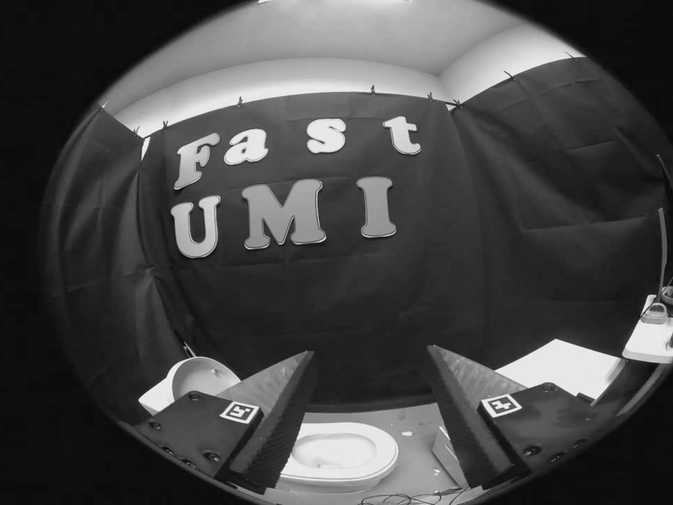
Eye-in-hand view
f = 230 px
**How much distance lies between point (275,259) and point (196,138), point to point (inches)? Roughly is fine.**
~40in

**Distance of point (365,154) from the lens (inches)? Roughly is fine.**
~43in

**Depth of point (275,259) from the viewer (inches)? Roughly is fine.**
~40in

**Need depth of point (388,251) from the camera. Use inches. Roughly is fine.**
~42in

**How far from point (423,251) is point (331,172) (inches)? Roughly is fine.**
~25in

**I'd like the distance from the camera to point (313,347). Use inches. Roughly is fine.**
~41in

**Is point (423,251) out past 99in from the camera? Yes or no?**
No

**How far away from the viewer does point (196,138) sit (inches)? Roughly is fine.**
~40in

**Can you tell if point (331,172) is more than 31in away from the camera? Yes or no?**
Yes

